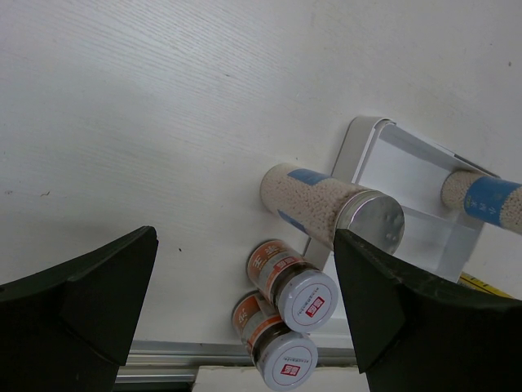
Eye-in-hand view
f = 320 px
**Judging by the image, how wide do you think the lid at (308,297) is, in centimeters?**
6.0cm

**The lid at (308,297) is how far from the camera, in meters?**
0.299m

